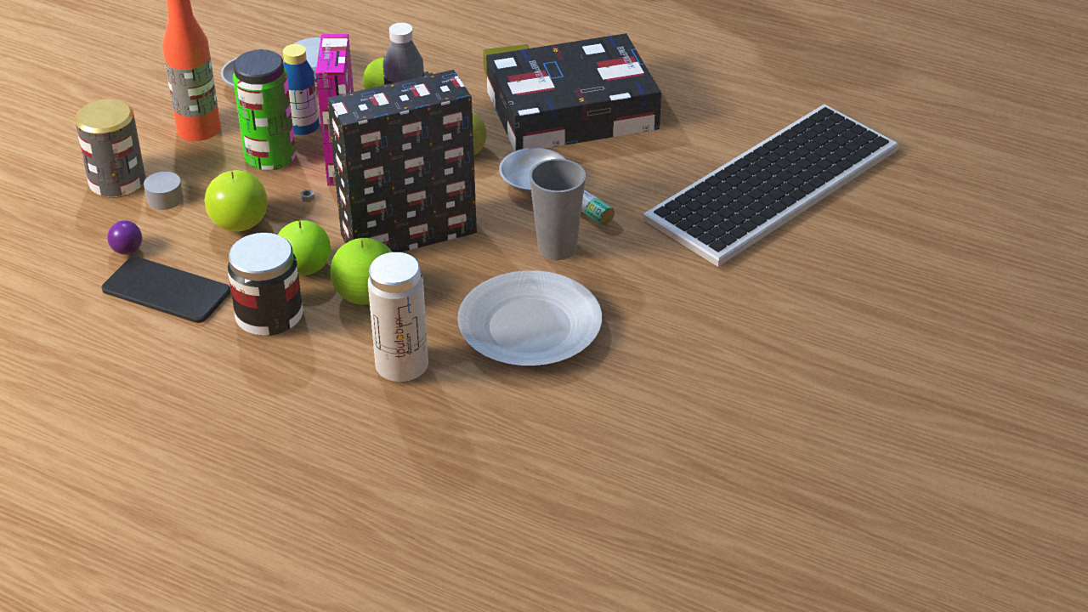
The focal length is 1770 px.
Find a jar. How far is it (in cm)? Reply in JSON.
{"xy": [263, 110], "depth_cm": 228.8}
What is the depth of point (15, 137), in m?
2.42
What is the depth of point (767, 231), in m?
2.24
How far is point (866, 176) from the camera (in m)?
2.34
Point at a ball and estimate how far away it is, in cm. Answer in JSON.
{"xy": [124, 237], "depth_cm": 219.6}
